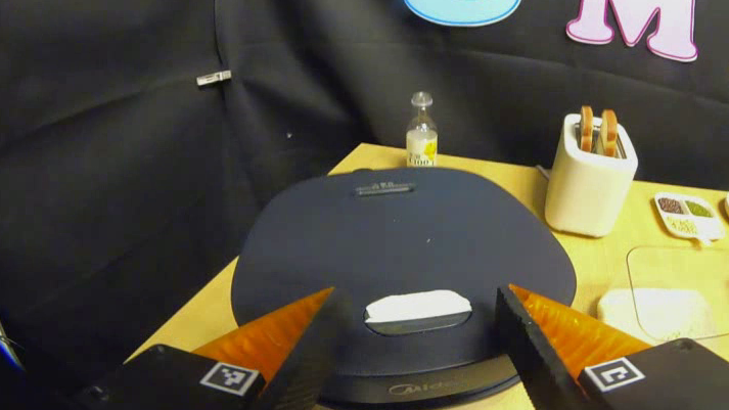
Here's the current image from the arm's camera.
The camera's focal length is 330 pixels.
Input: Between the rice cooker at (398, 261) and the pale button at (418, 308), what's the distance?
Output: 4.0 cm
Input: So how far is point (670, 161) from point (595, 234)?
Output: 42.7 cm
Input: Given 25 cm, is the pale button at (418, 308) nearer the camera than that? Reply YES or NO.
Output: YES
